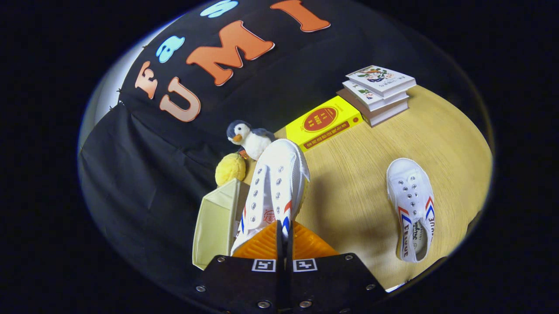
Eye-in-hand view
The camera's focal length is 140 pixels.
The depth of the surface at (360, 170) is 31.4 cm.
The depth of the surface at (371, 168) is 29.5 cm.
In camera coordinates, the wooden table at (349, 196) has a depth of 29.4 cm.
The range from the camera to the surface at (327, 254) is 7.7 cm.
The open beige storage box at (216, 223) is at a depth of 36.5 cm.
